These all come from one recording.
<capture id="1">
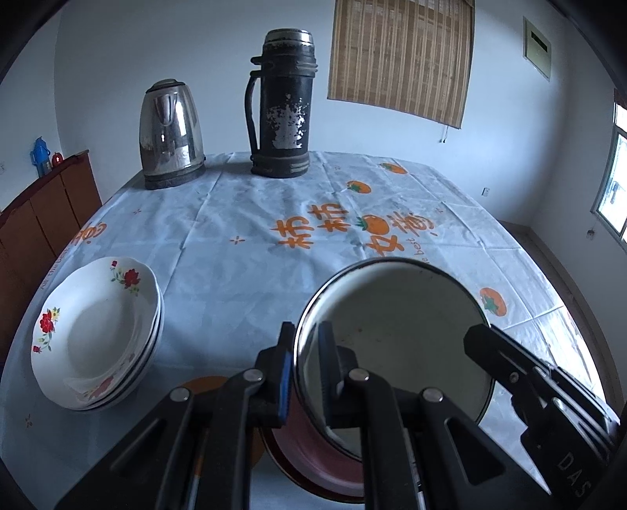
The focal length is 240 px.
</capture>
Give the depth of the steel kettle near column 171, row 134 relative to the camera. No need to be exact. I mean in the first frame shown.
15 inches
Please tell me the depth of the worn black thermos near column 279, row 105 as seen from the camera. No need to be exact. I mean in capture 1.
15 inches
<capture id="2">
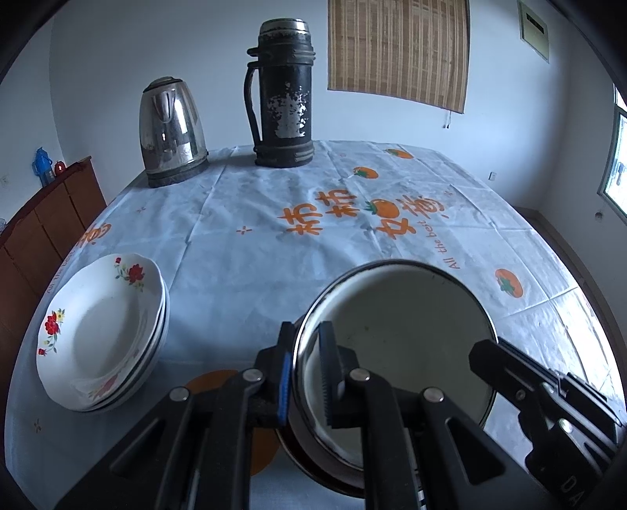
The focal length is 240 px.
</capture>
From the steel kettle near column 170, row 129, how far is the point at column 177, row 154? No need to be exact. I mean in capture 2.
2 inches
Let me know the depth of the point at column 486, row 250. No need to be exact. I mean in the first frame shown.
14 inches
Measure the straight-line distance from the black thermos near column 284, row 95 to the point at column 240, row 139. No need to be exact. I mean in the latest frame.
56 inches
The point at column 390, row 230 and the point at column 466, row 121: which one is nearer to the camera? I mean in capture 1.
the point at column 390, row 230
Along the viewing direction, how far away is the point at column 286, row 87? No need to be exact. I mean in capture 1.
14 inches
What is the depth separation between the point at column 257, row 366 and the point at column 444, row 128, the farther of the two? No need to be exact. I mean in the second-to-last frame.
56 inches
